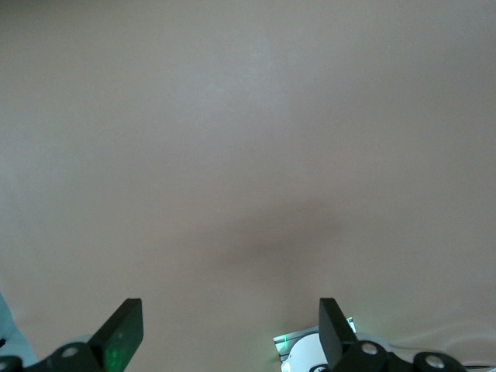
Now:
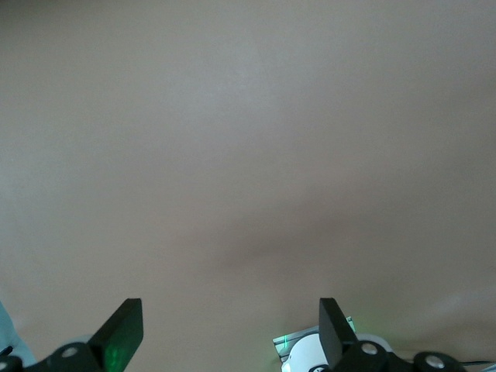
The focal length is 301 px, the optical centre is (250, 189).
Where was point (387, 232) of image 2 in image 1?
[390, 235]
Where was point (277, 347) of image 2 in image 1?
[277, 346]
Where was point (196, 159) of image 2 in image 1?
[203, 154]
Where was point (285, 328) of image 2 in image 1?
[285, 328]
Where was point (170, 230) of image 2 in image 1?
[175, 225]
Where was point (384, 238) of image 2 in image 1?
[388, 240]
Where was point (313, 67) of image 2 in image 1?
[324, 67]
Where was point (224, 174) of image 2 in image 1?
[231, 171]
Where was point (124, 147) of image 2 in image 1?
[131, 140]
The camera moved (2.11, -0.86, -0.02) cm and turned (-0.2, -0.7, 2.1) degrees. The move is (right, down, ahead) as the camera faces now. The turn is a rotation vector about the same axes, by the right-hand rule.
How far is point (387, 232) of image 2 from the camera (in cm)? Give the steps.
Match in image 1: (390, 235)
Lens distortion: small
With the camera's turn undone = (390, 235) rotated by (0.2, 0.7, -2.1) degrees = (396, 229)
Parallax in x = 396 - 387 = 9 px, too small to triangulate
Depth by eye ≈ 65.6 cm
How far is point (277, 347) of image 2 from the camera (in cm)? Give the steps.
Match in image 1: (277, 346)
Lens distortion: small
With the camera's turn undone = (277, 346) rotated by (0.2, 0.7, -2.1) degrees = (286, 344)
Parallax in x = 286 - 277 = 9 px, too small to triangulate
Depth by eye ≈ 71.8 cm
